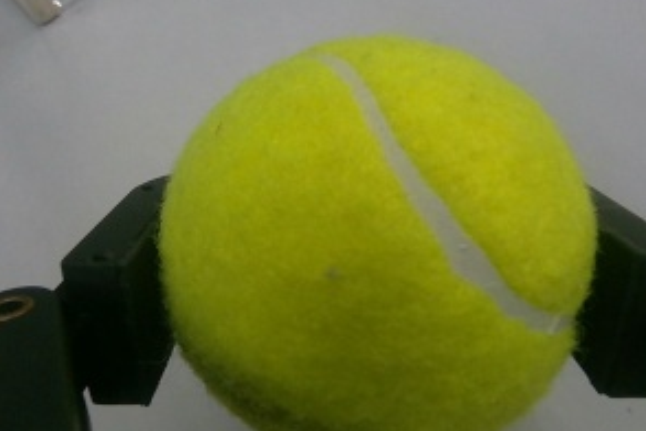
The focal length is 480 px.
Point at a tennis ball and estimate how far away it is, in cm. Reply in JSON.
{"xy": [376, 240], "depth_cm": 5.9}
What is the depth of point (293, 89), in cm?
6.8
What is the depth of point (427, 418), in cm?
6.2
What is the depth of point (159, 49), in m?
0.20
